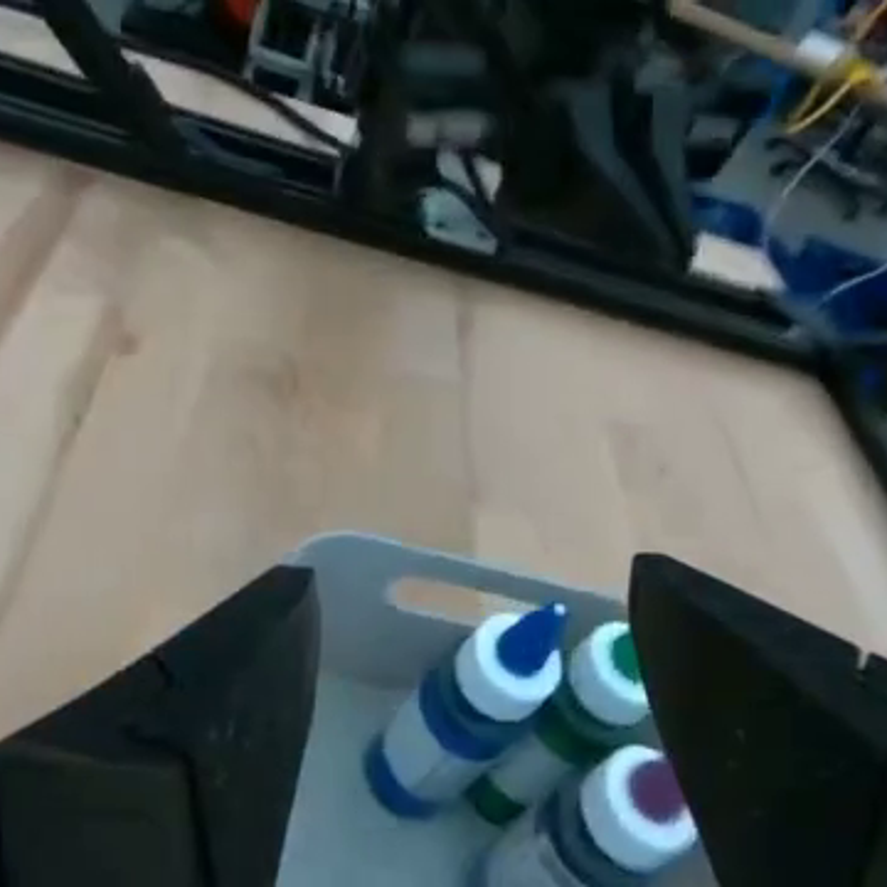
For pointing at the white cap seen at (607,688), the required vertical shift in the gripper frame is down.
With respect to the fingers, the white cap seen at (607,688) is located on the right.
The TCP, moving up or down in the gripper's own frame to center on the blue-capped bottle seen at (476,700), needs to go 3 inches down.
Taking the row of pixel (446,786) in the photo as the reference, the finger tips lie above it.
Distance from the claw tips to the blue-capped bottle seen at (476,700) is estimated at 5 inches.
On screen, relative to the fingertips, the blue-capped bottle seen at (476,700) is lower.
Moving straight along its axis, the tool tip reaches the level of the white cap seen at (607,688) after 3 inches.
